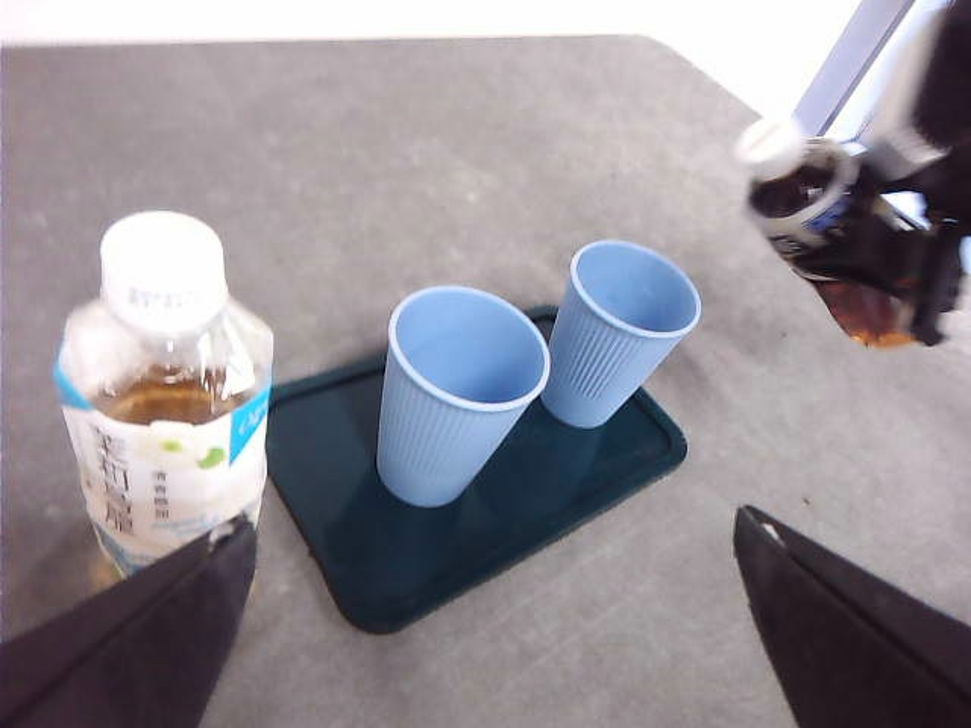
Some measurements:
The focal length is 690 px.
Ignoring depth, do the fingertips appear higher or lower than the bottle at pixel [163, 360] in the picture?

Lower.

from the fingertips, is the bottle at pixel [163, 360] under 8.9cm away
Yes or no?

No.

